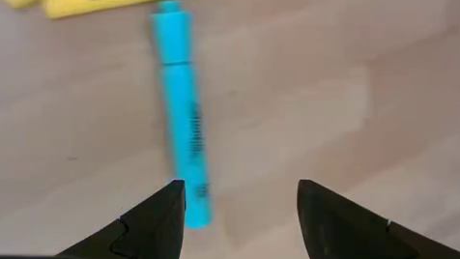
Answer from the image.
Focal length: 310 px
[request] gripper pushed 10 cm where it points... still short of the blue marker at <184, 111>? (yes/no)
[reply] No.
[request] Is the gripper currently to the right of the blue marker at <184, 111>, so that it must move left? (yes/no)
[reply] Yes.
